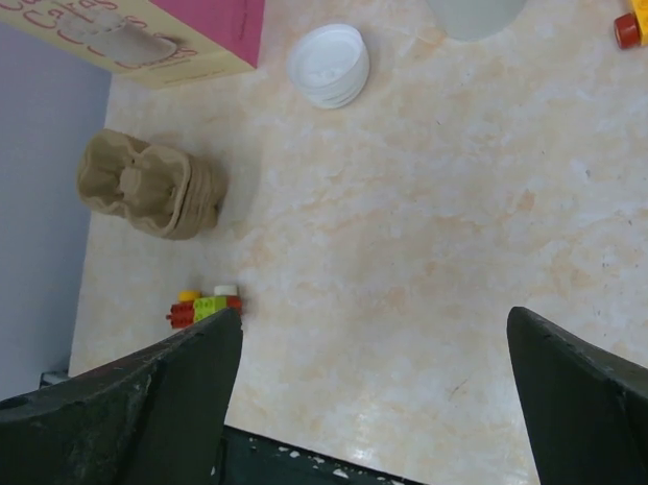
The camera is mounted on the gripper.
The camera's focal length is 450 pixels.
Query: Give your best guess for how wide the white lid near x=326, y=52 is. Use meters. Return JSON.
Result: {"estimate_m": 0.088}
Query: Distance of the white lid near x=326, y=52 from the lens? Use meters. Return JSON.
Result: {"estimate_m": 0.506}
